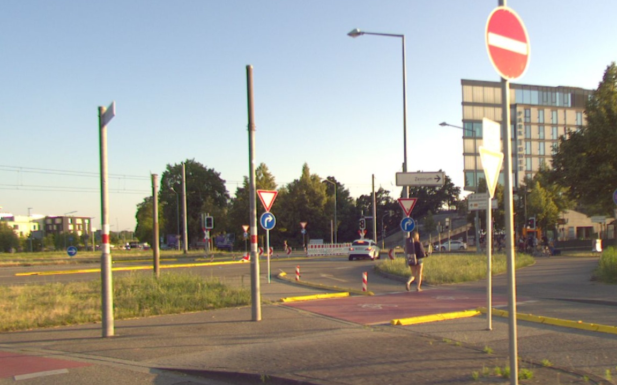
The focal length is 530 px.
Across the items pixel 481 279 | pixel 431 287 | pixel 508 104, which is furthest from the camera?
pixel 481 279

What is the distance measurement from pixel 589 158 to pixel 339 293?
33004mm

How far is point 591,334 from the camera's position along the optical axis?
740cm

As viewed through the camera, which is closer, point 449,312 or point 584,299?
point 449,312

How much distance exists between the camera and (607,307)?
10.4 meters

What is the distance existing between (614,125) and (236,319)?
128ft

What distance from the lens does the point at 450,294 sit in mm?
14197

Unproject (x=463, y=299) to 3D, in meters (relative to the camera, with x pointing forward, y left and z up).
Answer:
(12.51, -3.76, -2.52)

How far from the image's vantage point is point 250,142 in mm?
9994

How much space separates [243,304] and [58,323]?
367 cm

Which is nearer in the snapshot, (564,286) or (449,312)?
(449,312)

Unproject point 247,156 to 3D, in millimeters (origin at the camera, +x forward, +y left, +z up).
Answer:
(9939, 1071, 621)

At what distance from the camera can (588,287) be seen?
13739mm

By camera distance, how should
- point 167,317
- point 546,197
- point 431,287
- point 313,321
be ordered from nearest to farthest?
point 313,321 → point 167,317 → point 431,287 → point 546,197

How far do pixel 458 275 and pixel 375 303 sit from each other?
7.28 meters

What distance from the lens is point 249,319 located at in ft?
33.4

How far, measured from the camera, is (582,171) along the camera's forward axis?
39662mm

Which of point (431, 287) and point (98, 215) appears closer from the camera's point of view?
point (98, 215)

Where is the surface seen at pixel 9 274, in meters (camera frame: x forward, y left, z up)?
(27.85, 14.67, -4.02)

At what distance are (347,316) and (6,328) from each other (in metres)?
6.02

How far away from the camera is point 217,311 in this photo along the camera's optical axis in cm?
1149

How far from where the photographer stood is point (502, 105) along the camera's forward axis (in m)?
4.32

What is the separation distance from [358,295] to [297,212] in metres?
64.5
